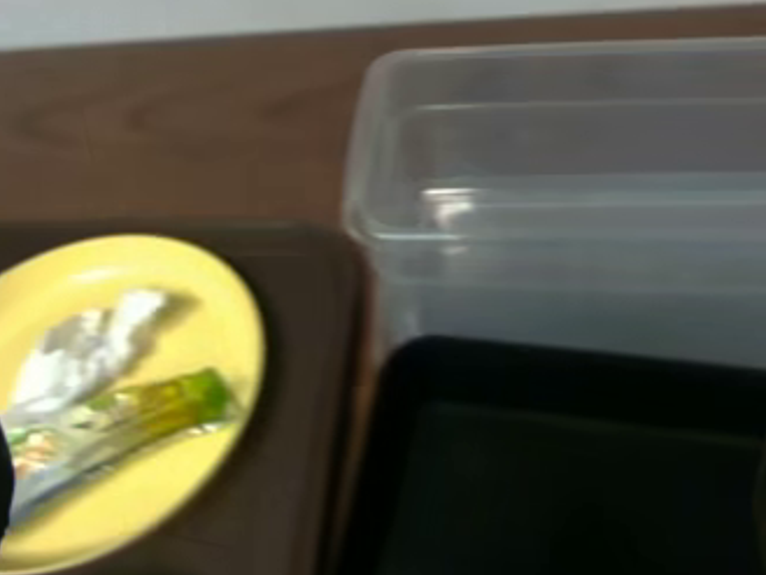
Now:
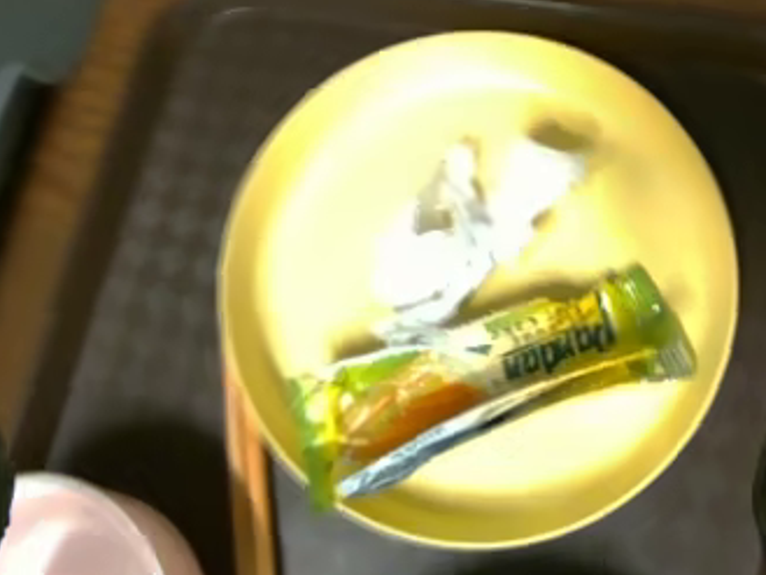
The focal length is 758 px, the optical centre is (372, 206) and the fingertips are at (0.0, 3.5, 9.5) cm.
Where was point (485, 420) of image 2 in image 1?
[81, 471]
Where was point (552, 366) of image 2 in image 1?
[135, 426]
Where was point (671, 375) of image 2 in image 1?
[221, 421]
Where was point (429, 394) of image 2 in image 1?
[39, 459]
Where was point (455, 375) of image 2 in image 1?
[60, 445]
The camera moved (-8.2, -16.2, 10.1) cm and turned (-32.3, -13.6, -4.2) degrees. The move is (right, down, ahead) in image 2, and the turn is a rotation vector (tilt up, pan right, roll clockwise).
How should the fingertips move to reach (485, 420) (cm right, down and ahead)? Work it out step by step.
Match in image 1: (81, 471)
Lens distortion: small
With the camera's turn undone = (81, 471) rotated by (32.3, 13.6, 4.2) degrees = (280, 13)
Parallax in y = 13 − 420 = -407 px
Pixels from centre = 13 − 206 = -193 px
Depth = (focal length × move down − pixels from centre × move ahead) / parallax = (758 × (-16.2) − (-193) × 10.1) / (-407) = (-12279.6 − (-1949.3)) / (-407) = -10330.3 / (-407) = 25.4 cm
Right of the camera = (x − centre x) × depth / focal length = (485 − 372) × 25.4 / 758 = 3.8 cm
Down from the camera = (y − centre y) × depth / focal length = (420 − 206) × 25.4 / 758 = 7.2 cm
From the fingertips = (right, down, depth) − fingertips = (3.8, 7.2, 25.4) − (0.0, 3.5, 9.5) = (3.8, 3.7, 15.9) cm
If I closed now, would that point be between the fingertips? no
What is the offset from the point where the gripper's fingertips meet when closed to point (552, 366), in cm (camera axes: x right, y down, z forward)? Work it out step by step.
Match in image 1: (135, 426)
Lens distortion: small
With the camera's turn undone = (135, 426) rotated by (32.3, 13.6, 4.2) degrees = (327, -26)
Parallax in y = -26 − 366 = -392 px
Pixels from centre = -26 − 206 = -232 px
Depth = (focal length × move down − pixels from centre × move ahead) / parallax = (758 × (-16.2) − (-232) × 10.1) / (-392) = (-12279.6 − (-2343.2)) / (-392) = -9936.4 / (-392) = 25.3 cm
Right of the camera = (x − centre x) × depth / focal length = (552 − 372) × 25.3 / 758 = 6.0 cm
Down from the camera = (y − centre y) × depth / focal length = (366 − 206) × 25.3 / 758 = 5.3 cm
From the fingertips = (right, down, depth) − fingertips = (6.0, 5.3, 25.3) − (0.0, 3.5, 9.5) = (6.0, 1.8, 15.8) cm
If I closed now, would that point be between the fingertips? no
